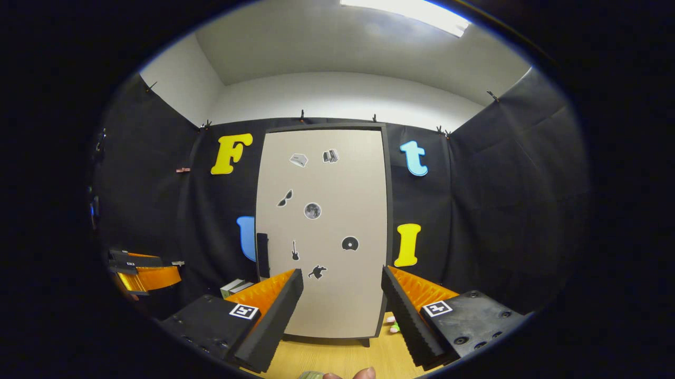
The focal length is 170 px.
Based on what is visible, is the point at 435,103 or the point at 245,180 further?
the point at 435,103

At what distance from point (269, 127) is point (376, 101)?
0.88 metres

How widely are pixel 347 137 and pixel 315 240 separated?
0.27 meters

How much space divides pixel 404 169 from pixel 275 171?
0.73 metres

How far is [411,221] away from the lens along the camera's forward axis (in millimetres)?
846

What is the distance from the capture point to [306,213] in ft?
1.13

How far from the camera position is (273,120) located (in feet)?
2.83

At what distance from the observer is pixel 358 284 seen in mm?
311

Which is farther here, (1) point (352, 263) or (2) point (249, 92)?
(2) point (249, 92)

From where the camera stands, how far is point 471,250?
0.65 meters

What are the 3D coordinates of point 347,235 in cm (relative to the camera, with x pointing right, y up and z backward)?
(1.8, -9.5, -33.4)

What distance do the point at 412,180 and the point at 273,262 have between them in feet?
2.73

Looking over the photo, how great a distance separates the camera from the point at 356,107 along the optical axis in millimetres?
1120

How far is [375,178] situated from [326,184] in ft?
0.35

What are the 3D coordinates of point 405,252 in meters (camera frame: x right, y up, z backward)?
(0.370, -0.367, -0.830)

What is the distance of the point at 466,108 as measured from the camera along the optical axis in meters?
1.22

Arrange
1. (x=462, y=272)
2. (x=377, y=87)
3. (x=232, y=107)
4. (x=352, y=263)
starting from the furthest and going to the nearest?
(x=377, y=87) > (x=232, y=107) > (x=462, y=272) > (x=352, y=263)

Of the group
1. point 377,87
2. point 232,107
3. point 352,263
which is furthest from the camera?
point 377,87

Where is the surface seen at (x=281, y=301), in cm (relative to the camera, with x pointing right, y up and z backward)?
(-3.7, -7.9, -8.4)

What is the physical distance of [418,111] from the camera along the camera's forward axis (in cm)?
120.6

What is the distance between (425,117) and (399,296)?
156.9 cm

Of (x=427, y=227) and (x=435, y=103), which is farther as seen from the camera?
(x=435, y=103)

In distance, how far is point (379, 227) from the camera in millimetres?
333
